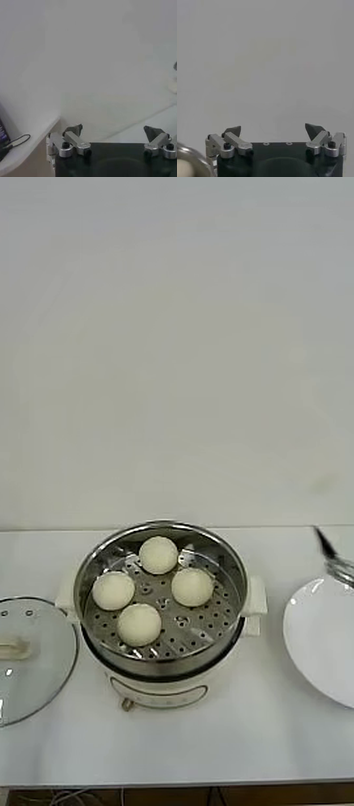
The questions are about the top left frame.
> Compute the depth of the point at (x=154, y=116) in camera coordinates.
26.2 inches
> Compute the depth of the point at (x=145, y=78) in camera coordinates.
25.9 inches
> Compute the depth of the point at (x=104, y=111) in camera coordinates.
28.3 inches
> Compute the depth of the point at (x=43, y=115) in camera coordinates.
30.6 inches
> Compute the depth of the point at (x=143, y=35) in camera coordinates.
24.7 inches
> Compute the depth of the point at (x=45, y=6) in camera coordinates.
26.8 inches
